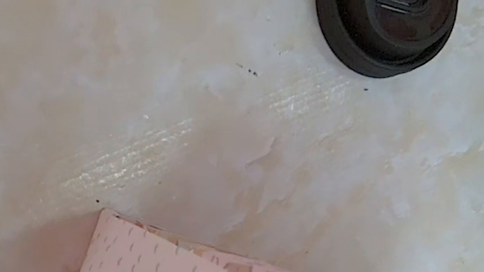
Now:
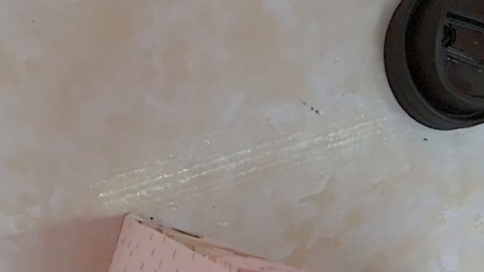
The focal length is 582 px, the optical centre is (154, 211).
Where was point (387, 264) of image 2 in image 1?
[340, 219]
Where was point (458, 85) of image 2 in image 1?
[392, 31]
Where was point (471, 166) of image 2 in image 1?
[413, 111]
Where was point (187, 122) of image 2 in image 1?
[123, 99]
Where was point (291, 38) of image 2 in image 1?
[221, 1]
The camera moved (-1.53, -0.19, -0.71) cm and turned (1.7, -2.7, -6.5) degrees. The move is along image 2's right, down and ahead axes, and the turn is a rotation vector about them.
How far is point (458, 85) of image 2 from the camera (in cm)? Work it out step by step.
Same point in image 1: (392, 31)
Lens distortion: small, but non-square pixels can throw off triangulation
Estimated depth ≈ 34.6 cm
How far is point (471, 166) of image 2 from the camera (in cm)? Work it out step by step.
Same point in image 1: (413, 111)
Lens distortion: small, but non-square pixels can throw off triangulation
Estimated depth ≈ 38.4 cm
